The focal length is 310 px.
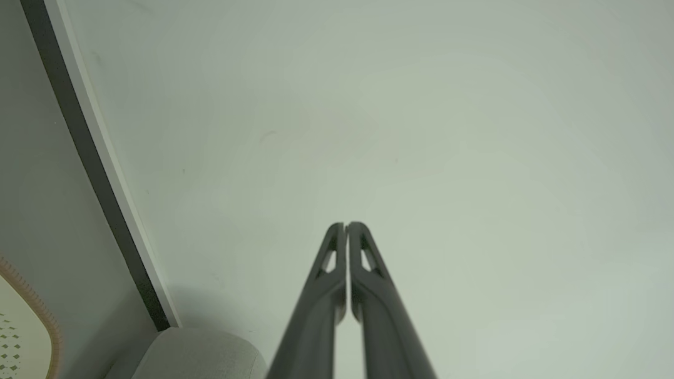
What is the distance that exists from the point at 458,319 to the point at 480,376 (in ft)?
0.913

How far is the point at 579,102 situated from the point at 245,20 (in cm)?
58.3

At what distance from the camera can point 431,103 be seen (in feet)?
1.774

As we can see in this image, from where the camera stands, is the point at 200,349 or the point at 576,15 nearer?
the point at 576,15

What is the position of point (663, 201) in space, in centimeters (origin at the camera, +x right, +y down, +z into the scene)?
(68.3, 2.4, 59.6)

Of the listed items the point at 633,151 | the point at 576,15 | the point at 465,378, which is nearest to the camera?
the point at 576,15

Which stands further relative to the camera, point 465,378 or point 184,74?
point 465,378

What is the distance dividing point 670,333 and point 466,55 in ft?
3.250

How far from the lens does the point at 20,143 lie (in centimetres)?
46.9

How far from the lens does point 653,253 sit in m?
0.650

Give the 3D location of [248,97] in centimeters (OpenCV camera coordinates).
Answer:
(-15.3, -15.9, 53.9)

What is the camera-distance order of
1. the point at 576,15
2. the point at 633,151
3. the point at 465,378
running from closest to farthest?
1. the point at 576,15
2. the point at 633,151
3. the point at 465,378

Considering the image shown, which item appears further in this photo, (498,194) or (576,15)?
(498,194)

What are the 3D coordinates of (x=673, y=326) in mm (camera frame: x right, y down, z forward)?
(923, 374, 750)

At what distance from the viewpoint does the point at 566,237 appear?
2.136 feet

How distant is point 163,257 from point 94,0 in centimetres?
51.8

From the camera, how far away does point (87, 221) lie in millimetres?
598

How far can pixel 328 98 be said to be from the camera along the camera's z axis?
538 millimetres

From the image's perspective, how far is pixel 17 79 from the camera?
46.6 centimetres

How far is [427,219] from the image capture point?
0.649m

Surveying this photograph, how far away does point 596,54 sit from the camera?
494 mm

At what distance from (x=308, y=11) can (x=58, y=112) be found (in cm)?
47.9

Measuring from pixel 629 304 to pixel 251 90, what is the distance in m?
1.031
